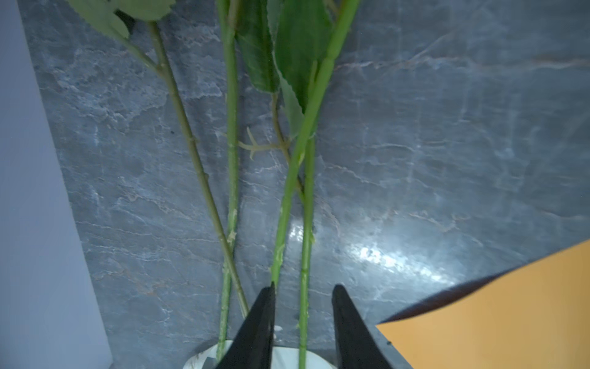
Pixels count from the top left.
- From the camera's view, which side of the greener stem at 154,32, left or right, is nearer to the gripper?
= right
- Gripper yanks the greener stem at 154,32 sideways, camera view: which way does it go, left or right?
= right
